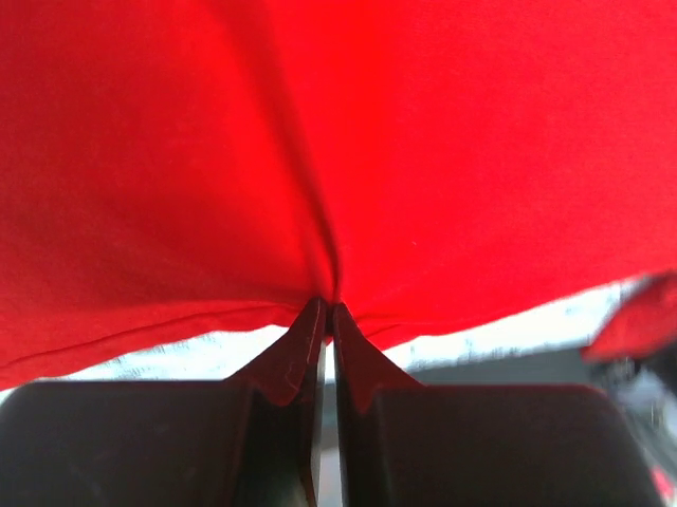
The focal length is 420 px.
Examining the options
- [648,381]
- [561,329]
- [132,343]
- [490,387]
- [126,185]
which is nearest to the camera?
[490,387]

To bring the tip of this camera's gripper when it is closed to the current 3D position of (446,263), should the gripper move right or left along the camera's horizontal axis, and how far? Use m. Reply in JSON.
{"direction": "right", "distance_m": 0.052}

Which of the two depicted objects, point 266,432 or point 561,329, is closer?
point 266,432

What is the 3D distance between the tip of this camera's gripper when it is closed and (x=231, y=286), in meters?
0.040

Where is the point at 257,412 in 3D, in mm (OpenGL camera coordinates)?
(-6, -14, -36)

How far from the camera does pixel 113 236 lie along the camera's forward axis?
0.455 ft

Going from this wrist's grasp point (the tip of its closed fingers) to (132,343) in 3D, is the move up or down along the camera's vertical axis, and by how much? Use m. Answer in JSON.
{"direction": "down", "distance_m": 0.020}

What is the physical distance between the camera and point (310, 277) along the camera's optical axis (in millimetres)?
163

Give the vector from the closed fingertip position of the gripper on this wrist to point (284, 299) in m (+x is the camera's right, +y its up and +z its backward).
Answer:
(-0.017, 0.001, -0.019)

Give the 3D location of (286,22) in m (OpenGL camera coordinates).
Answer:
(-0.012, 0.064, -0.111)

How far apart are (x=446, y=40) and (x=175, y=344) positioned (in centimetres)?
17.5

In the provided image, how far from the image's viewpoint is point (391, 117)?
13.6cm

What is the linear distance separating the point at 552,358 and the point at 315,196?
0.267 metres

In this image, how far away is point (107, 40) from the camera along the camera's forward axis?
0.107m

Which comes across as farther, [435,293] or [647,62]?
[435,293]

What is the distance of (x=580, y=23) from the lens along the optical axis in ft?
0.433

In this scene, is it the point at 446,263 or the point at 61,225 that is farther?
the point at 446,263

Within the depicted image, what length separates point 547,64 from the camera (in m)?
0.138

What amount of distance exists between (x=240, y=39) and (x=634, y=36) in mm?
129

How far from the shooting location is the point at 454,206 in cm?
16.2

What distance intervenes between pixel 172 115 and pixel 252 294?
2.88 inches

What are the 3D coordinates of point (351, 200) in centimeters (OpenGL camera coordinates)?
(0.8, 2.1, -15.1)

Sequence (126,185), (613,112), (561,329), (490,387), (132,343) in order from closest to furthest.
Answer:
(490,387), (126,185), (613,112), (132,343), (561,329)

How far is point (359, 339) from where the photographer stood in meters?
0.103

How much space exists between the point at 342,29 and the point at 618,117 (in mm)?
111

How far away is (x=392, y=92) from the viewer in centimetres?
13.1

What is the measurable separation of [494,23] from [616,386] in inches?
16.87
